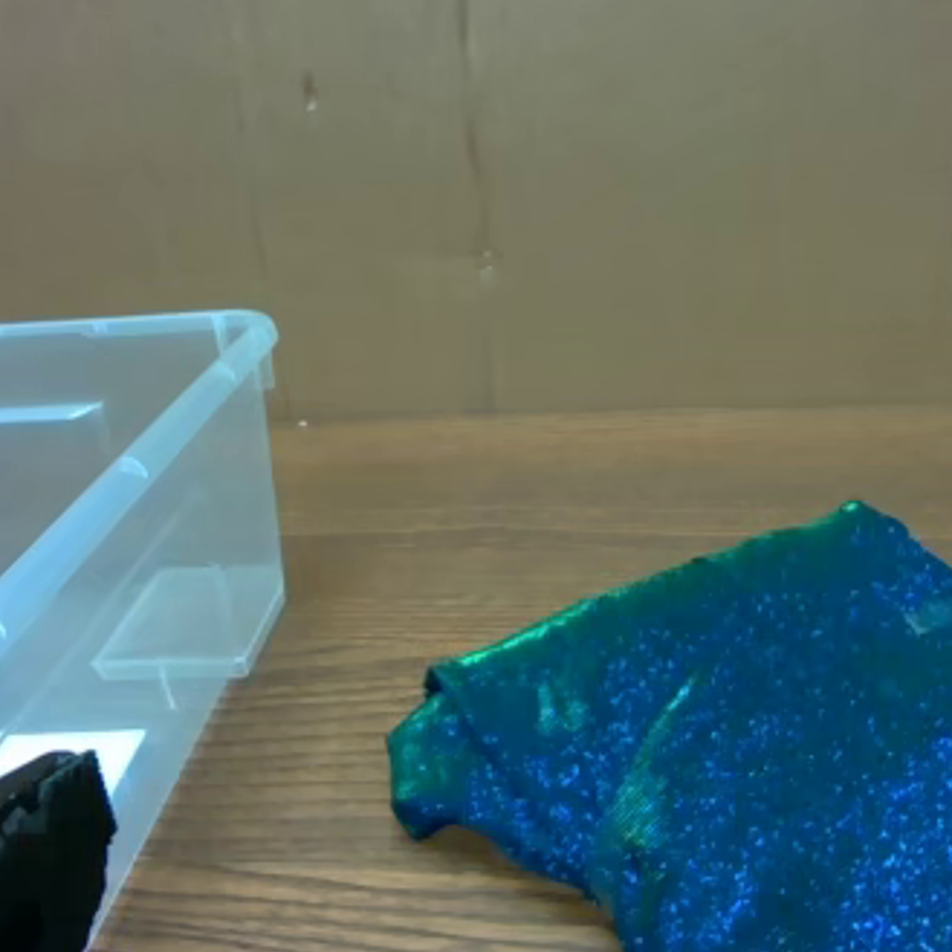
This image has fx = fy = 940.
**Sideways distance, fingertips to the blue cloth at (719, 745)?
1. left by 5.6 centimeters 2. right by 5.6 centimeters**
2

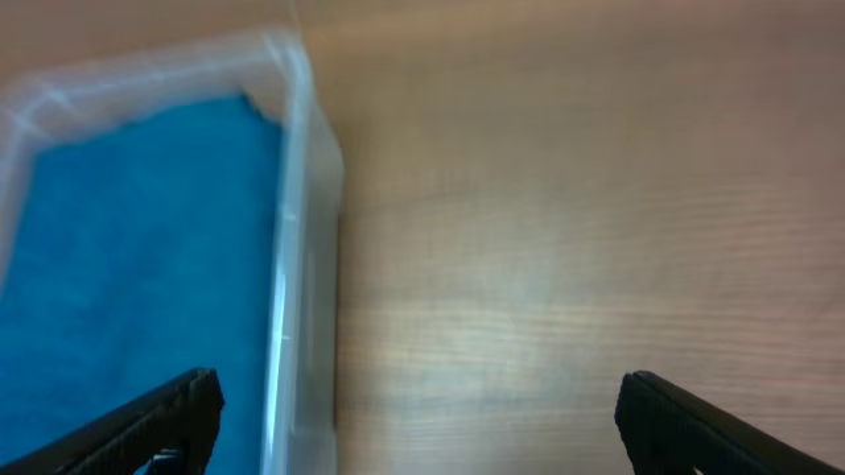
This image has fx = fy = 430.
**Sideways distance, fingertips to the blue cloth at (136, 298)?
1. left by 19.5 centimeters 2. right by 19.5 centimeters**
1

